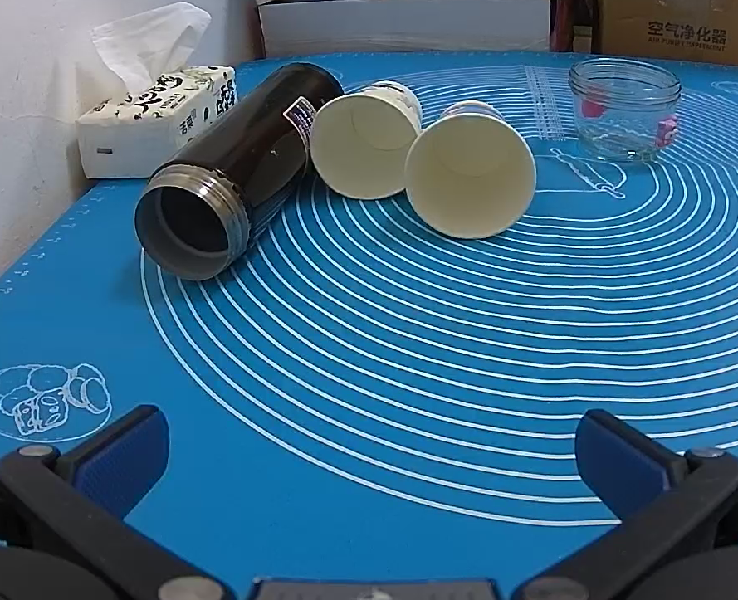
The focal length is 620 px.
| the black thermos depth | 308 mm |
| the spot at pixel [289, 151] distance from lens | 351 mm |
| 3D distance between the spot at pixel [730, 472] and the blue silicone mat seen at [540, 347] | 179 mm |
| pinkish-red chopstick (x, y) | no pinkish-red chopstick in view |
| depth to the spot at pixel [568, 238] | 330 mm |
| pixel of the tissue box | [158, 113] |
